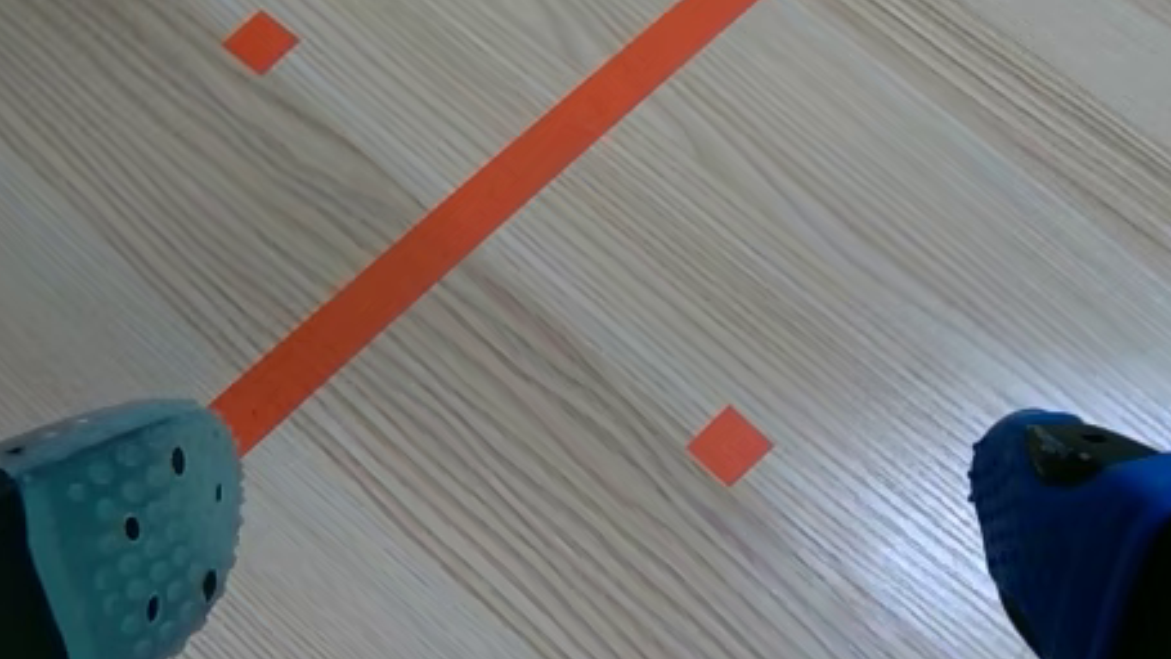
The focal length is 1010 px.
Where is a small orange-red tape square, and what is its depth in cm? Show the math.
Pixel: (732, 446)
Edges: (704, 470), (750, 424)
Apparent size = sqrt((750 - 704)^2 + (470 - 424)^2) = 65 px
Actual size ≈ 2.0 cm
Distance from the camera = focal length * actual size / apparent size = 1010 * 2.0 / 65 = 31.1 cm
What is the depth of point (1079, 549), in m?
0.096
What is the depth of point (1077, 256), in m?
0.348
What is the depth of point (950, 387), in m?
0.328
